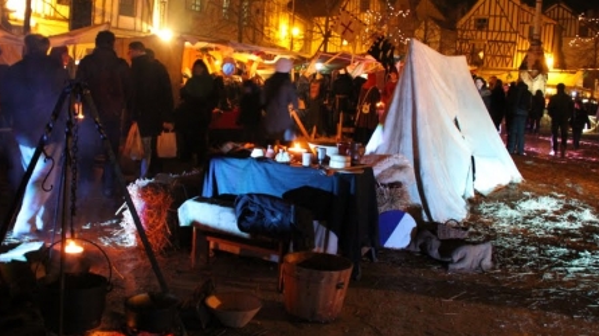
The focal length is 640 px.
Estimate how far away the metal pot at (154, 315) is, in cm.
405.9
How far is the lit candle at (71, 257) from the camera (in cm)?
493.4
